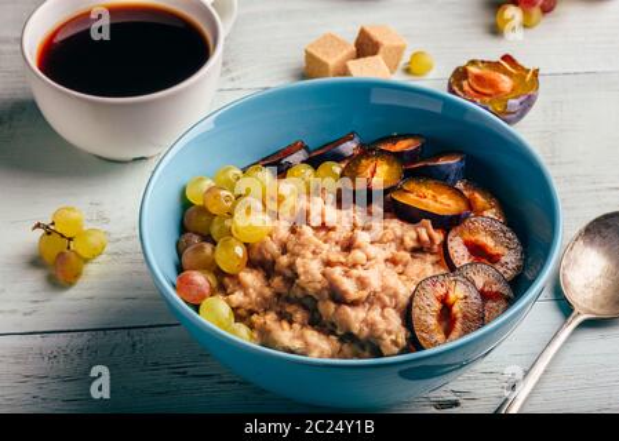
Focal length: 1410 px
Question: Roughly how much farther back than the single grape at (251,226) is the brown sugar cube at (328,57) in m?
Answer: 0.145 m.

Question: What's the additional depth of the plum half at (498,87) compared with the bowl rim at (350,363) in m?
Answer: 0.183 m.

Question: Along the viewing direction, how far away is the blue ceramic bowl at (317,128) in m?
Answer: 0.591 m.

